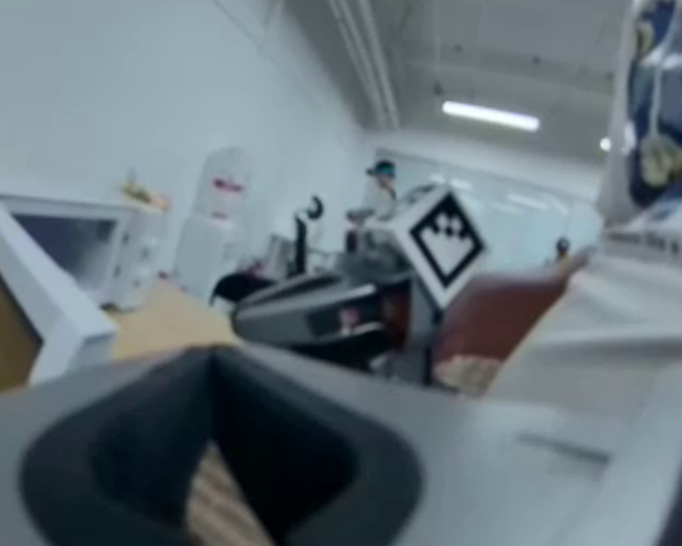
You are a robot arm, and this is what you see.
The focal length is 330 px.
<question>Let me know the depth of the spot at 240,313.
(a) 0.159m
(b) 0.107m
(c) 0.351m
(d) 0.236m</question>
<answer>d</answer>
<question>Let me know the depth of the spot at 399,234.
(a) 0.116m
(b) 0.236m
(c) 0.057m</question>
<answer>b</answer>
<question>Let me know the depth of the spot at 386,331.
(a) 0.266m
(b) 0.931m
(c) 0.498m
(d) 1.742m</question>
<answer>a</answer>
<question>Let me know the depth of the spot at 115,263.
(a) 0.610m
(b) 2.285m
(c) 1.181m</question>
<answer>a</answer>
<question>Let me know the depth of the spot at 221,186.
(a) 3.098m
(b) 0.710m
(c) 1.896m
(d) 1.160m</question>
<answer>c</answer>
